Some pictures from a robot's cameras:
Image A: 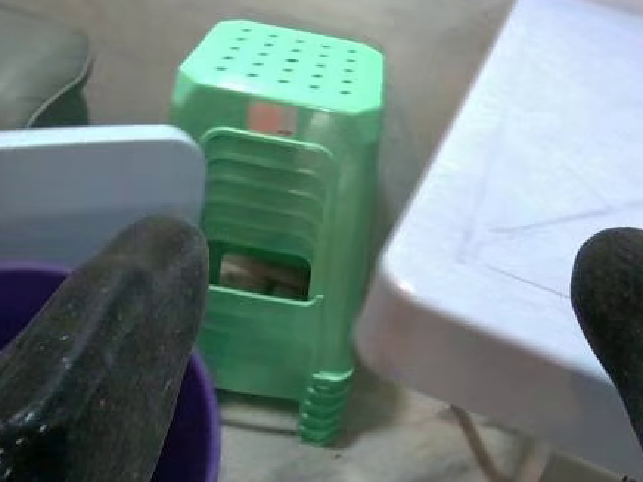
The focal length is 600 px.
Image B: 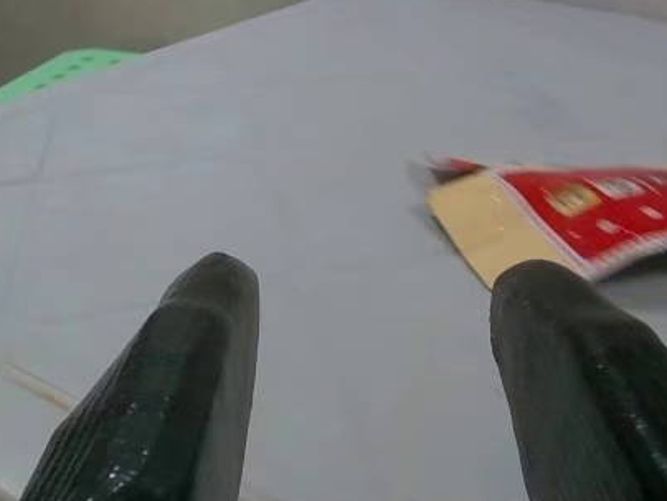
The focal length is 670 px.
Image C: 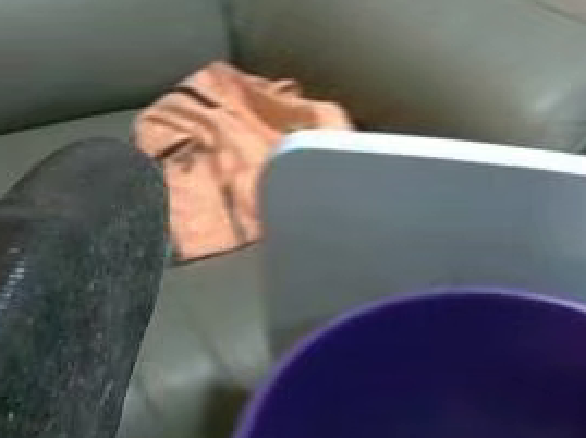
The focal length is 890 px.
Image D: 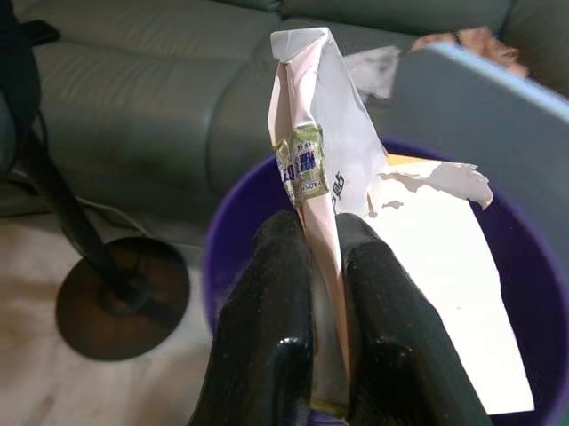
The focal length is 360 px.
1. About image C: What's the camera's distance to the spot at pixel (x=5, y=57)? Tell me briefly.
It's 0.936 m away.
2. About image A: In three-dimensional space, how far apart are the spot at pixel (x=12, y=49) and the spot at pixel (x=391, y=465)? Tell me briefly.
About 0.834 m.
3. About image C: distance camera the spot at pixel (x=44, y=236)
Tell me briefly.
It's 0.076 m away.
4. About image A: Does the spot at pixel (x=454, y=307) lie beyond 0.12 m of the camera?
Yes.
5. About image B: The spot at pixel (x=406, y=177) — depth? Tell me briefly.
0.354 m or so.
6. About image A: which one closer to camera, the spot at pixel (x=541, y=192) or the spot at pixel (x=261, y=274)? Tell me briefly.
The spot at pixel (x=541, y=192), it seems.
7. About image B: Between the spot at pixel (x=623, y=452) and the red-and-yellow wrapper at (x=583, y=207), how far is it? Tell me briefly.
They're about 0.242 m apart.
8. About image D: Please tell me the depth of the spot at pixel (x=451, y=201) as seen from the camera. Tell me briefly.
Maybe 0.172 m.
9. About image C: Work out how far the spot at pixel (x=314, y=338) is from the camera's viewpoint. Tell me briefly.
Maybe 0.480 m.
